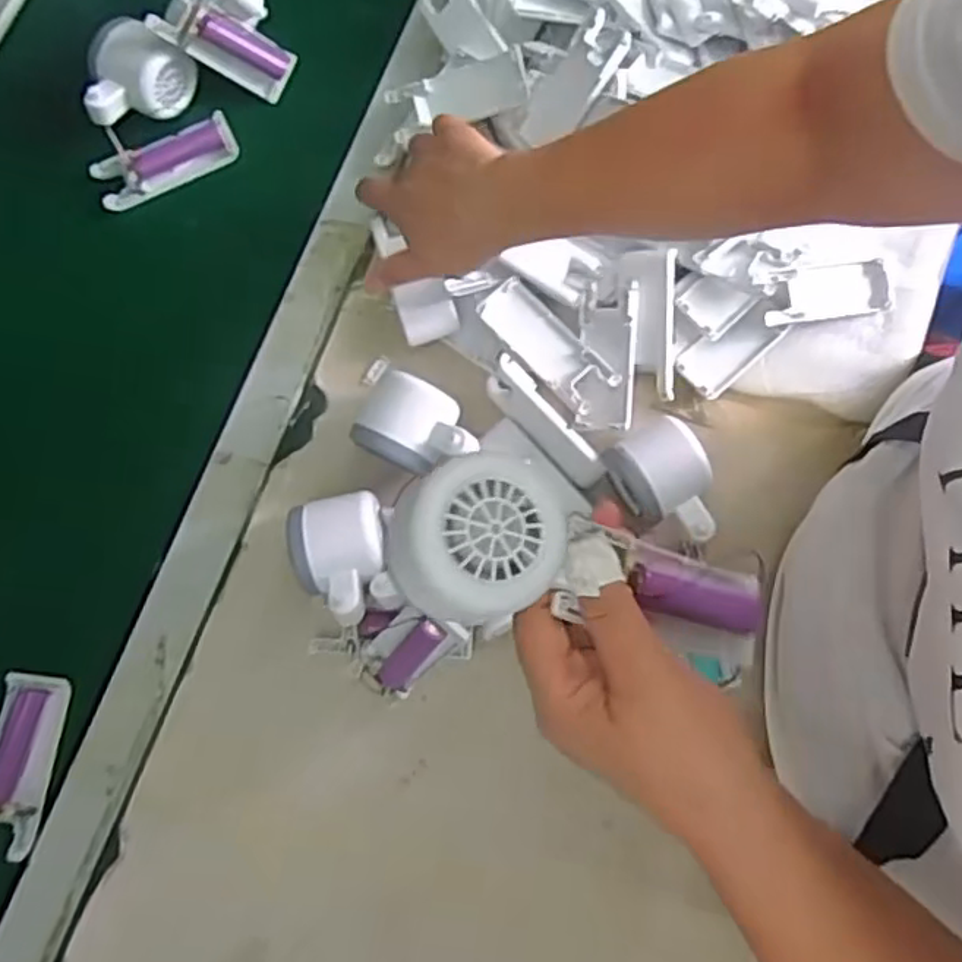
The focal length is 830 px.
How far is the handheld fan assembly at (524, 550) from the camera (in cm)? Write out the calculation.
Endpoints: (383, 557), (758, 583)
Physical size ≈ 14.6 cm
Size in pixels = sqrt((758 - 383)^2 + (583 - 557)^2) = 376 px
Depth = focal length * physical size / size in pixels = 830 * 14.6 / 376 = 32.2 cm
